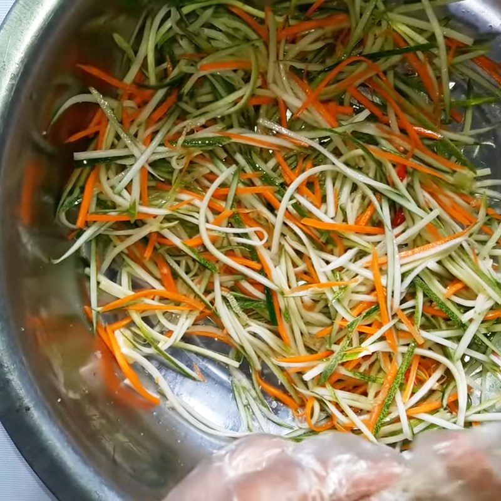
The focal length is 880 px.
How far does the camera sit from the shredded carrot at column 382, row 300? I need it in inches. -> The camera is 18.9 in from the shredded carrot at column 382, row 300.
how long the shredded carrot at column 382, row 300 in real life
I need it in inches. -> close to 2.3 in
